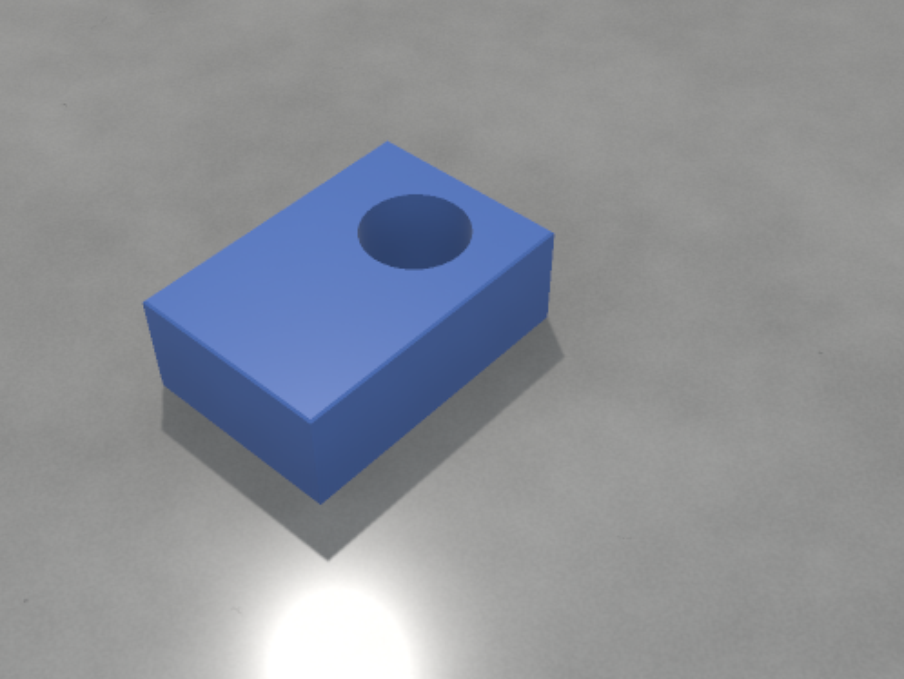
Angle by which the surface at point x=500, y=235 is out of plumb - 90°
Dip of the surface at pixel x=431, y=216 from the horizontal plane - 90°
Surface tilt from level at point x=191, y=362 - 90°
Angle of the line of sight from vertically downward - 45°
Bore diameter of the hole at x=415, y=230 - 23 millimeters
